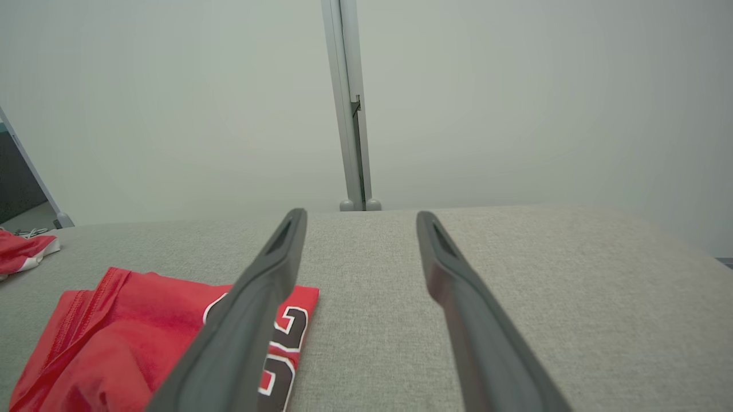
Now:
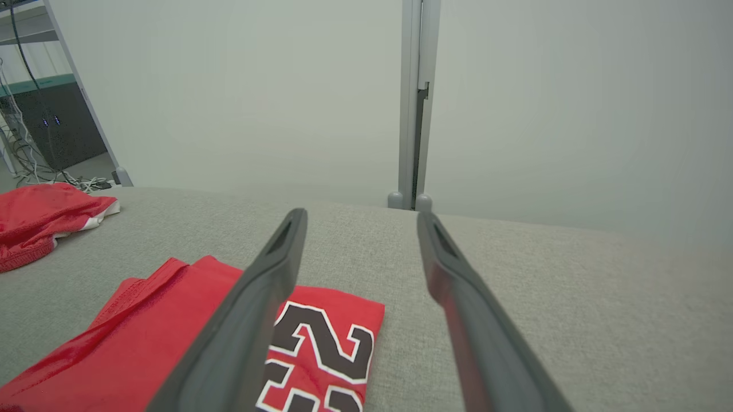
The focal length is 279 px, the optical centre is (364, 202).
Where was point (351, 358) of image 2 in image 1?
[286, 331]
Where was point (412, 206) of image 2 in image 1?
[364, 212]
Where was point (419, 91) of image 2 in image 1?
[352, 104]
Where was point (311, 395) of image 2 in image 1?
hidden
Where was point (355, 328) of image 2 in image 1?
[290, 309]
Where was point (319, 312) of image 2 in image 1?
hidden
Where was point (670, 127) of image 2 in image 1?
[569, 111]
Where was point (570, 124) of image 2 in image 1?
[486, 119]
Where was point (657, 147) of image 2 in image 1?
[562, 130]
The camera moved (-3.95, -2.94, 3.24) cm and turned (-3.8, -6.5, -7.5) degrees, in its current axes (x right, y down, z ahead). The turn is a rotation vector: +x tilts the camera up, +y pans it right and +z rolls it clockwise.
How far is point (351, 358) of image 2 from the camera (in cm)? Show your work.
Match in image 1: (286, 331)
Lens distortion: small
Without the rotation = (286, 331) rotated by (3.8, 6.5, 7.5) degrees = (307, 298)
Shift in y = 298 - 358 = -60 px
Pixels from centre = 298 - 202 = 96 px
Depth = (focal length × move down - pixels from centre × move ahead) / shift = (279 × (-2.94) - 96 × 3.24) / (-60) = (-820.26 - 311.04) / (-60) = -1131.3 / (-60) = 18.9 cm
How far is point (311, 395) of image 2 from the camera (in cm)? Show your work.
Match in image 1: hidden, so can't triangulate
Depth by eye ≈ 16.3 cm
